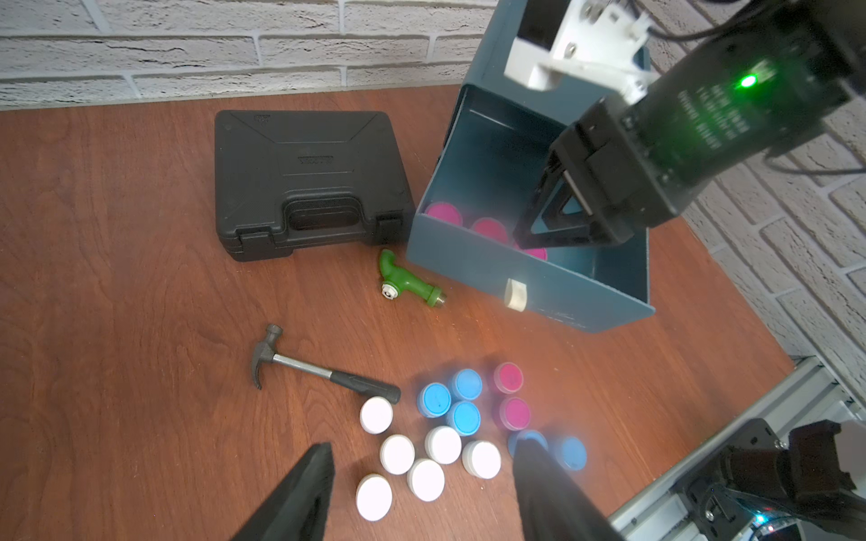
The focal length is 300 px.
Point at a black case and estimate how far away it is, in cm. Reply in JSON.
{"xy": [311, 175], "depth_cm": 38.2}
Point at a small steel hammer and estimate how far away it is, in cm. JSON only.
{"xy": [365, 386], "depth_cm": 34.8}
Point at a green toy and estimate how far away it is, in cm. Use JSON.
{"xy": [401, 280], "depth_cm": 39.7}
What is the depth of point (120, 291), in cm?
34.7
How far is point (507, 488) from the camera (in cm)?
35.0
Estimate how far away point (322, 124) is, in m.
0.423
